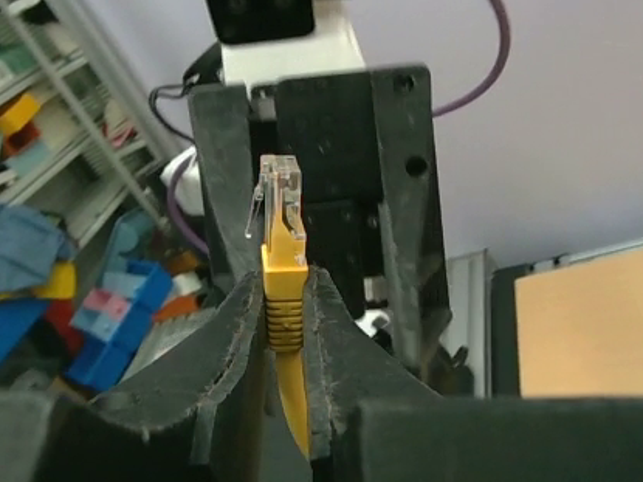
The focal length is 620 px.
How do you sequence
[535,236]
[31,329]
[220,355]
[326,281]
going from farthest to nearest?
[31,329]
[535,236]
[326,281]
[220,355]

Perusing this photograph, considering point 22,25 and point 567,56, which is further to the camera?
point 22,25

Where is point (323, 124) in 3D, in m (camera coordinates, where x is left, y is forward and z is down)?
(-0.001, 0.232, -0.044)

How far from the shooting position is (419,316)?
180mm

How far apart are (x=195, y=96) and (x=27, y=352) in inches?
75.77

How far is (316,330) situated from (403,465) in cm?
7.0

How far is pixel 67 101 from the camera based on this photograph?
251.3 cm

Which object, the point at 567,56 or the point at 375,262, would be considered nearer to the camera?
the point at 375,262

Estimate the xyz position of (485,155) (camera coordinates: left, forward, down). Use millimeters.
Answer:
(-188, 701, -98)

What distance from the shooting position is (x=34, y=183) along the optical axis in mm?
2269

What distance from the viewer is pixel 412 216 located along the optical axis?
201mm

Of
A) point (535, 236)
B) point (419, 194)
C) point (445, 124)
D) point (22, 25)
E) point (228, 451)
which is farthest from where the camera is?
point (22, 25)

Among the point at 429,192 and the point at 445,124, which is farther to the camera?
the point at 445,124

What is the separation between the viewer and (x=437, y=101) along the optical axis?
674 millimetres

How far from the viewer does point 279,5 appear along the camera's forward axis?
23.4 cm

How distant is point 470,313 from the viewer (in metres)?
0.701

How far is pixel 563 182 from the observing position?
0.696 meters

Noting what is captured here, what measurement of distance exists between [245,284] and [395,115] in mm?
111

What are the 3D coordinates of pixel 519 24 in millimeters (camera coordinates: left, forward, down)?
(-199, 603, -218)

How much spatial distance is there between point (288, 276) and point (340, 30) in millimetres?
152

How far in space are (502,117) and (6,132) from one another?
217.5 cm

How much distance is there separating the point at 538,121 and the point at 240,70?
0.494 m

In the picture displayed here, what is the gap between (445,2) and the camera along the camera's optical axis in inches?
23.91
